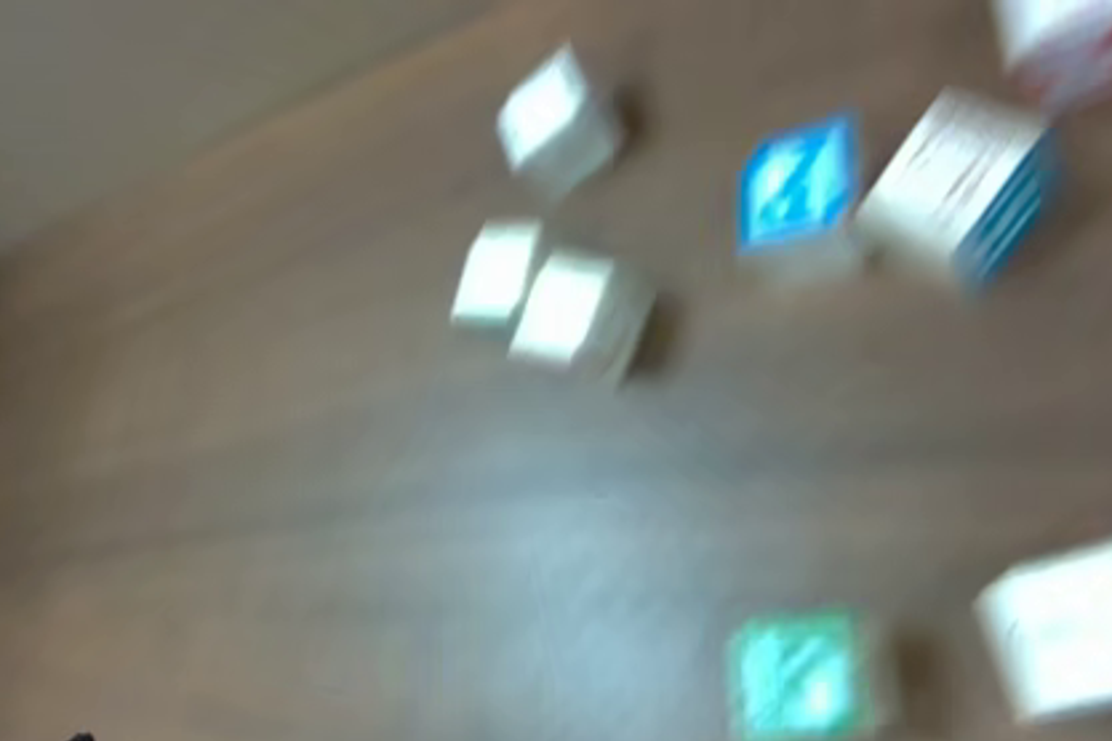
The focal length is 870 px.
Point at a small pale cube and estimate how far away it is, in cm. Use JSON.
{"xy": [950, 209], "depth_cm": 22.2}
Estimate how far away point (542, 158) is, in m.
0.320
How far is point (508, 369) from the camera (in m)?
0.341
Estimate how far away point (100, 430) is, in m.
0.532
